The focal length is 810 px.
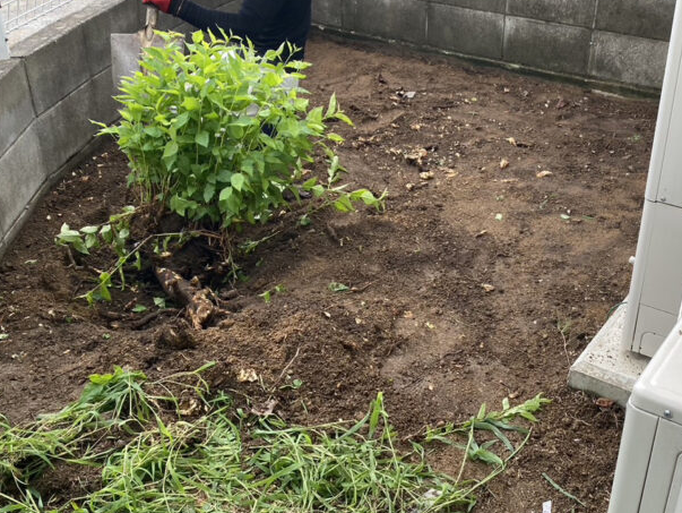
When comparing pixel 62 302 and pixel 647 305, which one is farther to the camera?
pixel 62 302

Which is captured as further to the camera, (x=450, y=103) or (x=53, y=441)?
(x=450, y=103)

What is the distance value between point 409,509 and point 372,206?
71.4 inches

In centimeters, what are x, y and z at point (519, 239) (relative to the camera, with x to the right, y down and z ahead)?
(81, -8, 364)

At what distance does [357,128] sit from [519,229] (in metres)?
1.40

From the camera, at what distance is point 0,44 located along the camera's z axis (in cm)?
372

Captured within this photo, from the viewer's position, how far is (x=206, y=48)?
336 centimetres

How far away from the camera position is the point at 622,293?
3.21 metres

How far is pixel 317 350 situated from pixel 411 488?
2.09 feet

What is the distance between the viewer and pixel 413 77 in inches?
213

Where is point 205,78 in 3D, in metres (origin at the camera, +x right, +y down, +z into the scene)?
(-0.53, -0.69, 3.19)

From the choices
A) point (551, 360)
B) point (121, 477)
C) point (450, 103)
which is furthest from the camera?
point (450, 103)

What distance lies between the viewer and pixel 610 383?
2.52m

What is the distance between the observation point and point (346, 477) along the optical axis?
2.43 m

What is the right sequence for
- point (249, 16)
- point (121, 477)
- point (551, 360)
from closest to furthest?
1. point (121, 477)
2. point (551, 360)
3. point (249, 16)

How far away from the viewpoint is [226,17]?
414 cm

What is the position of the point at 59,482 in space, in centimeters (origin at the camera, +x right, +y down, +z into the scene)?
(-81, 65, 243)

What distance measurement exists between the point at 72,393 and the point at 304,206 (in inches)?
56.5

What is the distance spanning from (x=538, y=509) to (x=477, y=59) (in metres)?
3.80

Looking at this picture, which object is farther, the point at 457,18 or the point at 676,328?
the point at 457,18

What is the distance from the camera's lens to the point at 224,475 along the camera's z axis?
245 centimetres

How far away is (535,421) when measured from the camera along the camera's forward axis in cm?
264

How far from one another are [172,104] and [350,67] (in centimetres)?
251
